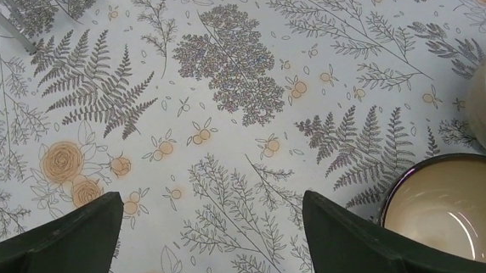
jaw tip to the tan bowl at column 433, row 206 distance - 20.0 cm
